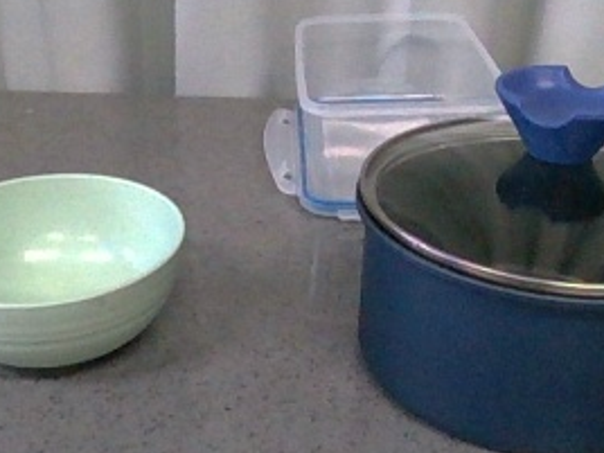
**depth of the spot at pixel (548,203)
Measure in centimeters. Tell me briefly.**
The estimated depth of the spot at pixel (548,203) from the camera is 39.0 cm.

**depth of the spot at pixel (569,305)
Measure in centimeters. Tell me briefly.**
The estimated depth of the spot at pixel (569,305) from the camera is 33.9 cm.

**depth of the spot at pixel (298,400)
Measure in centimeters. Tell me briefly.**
The estimated depth of the spot at pixel (298,400) from the camera is 41.3 cm.

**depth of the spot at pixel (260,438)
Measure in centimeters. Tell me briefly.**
The estimated depth of the spot at pixel (260,438) from the camera is 38.8 cm.

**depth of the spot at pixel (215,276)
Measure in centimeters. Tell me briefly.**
The estimated depth of the spot at pixel (215,276) from the camera is 50.9 cm.

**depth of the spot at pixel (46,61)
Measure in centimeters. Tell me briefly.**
The estimated depth of the spot at pixel (46,61) from the camera is 77.3 cm.

